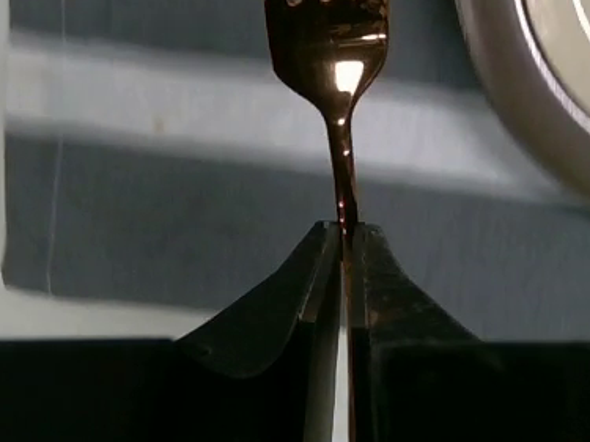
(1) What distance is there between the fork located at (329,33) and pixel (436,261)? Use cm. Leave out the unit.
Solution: 14.0
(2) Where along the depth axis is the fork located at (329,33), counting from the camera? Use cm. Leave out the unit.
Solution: 12.4
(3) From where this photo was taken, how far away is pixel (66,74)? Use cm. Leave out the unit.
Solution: 23.0
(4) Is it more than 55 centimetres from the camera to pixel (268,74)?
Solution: no
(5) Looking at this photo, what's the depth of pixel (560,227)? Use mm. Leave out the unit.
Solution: 232
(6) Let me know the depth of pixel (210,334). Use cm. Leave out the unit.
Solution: 8.5
